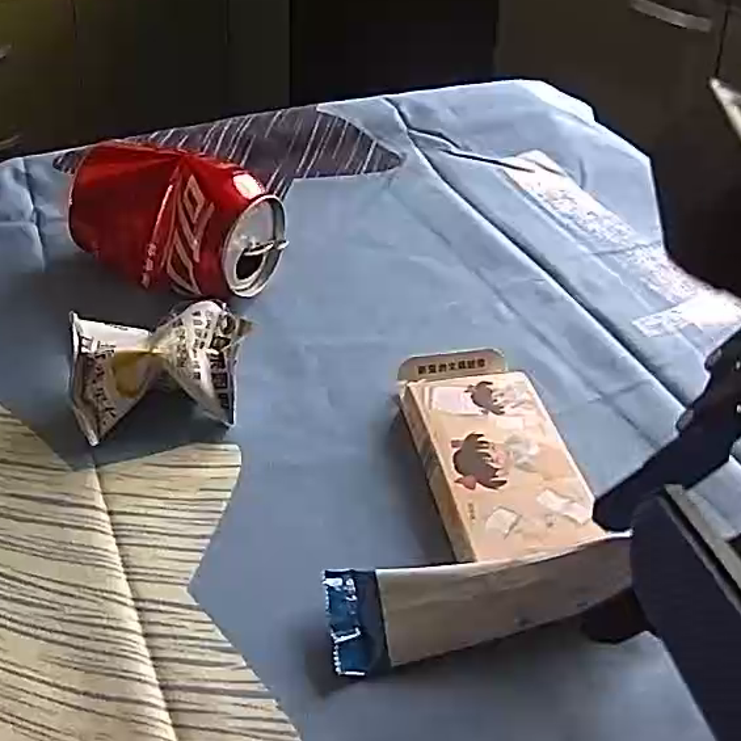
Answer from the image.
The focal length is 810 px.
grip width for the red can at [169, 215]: 7.0cm
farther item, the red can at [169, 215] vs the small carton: the red can
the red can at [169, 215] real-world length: 11.8cm
